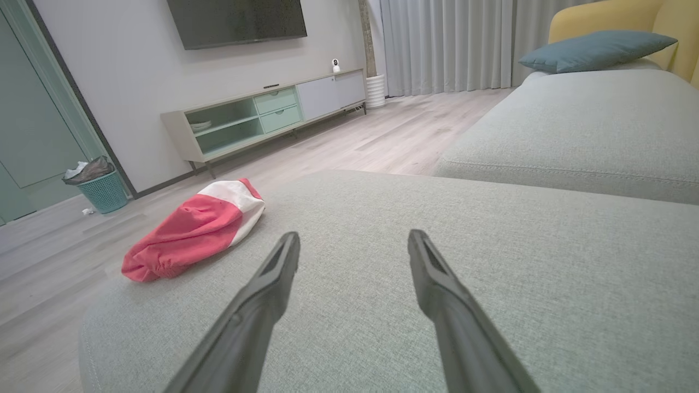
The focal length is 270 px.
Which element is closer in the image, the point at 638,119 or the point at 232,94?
the point at 638,119

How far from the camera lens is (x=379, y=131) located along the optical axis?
2.37 meters

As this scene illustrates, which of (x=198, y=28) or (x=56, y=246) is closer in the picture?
(x=56, y=246)

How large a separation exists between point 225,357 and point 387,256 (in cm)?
21.4

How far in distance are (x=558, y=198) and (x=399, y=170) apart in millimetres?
1184

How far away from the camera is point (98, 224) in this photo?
5.368 feet

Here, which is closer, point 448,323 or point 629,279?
point 448,323

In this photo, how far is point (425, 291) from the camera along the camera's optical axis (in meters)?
0.08

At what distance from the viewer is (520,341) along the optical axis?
6.23 inches

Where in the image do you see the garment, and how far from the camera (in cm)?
(196, 229), 33.2 cm

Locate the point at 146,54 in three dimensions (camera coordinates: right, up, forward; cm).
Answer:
(-140.3, 98.2, 188.6)

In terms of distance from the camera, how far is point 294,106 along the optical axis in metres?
2.47

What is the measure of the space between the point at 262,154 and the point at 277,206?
2.12 m

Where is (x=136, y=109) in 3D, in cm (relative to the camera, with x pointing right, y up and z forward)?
(-148.3, 61.1, 189.2)

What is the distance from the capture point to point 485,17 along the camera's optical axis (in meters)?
3.06

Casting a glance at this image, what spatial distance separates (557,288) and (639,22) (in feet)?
8.86

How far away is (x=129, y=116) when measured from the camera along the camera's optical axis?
1.86 meters

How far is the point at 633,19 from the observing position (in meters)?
1.78
